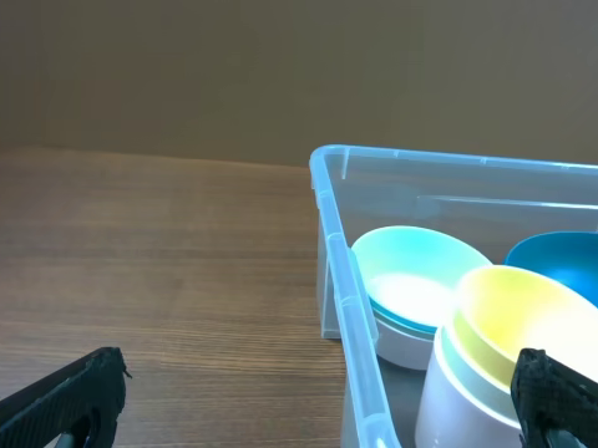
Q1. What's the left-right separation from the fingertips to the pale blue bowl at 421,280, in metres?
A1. Right by 0.090 metres

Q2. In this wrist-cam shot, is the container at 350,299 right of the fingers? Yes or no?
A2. Yes

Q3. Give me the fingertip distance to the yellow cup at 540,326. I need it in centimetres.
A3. Approximately 15.7 centimetres

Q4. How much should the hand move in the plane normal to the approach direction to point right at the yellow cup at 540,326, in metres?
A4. Right by 0.112 metres, down by 0.064 metres

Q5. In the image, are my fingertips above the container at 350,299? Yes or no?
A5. No

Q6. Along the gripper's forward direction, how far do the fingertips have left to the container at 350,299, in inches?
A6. Approximately 3.1 inches

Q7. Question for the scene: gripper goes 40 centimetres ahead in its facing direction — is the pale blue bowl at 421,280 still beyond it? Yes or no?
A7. No

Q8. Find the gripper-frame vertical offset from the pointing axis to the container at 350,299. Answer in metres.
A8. Down by 0.038 metres

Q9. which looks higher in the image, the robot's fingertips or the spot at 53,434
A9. The robot's fingertips

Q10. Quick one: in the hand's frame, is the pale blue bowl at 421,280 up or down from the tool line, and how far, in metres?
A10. Down by 0.133 metres

